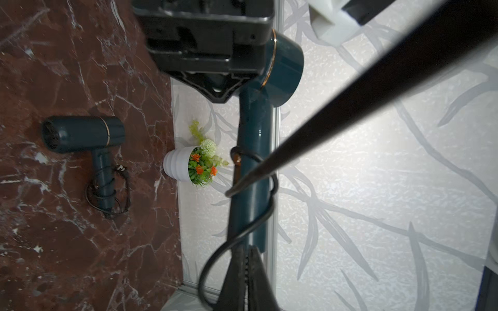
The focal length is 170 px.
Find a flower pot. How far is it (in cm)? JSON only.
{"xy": [175, 162], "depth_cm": 58.5}
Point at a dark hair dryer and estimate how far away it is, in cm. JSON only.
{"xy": [70, 134], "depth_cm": 31.7}
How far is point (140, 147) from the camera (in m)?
0.528
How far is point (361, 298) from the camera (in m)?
0.573
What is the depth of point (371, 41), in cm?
48.0
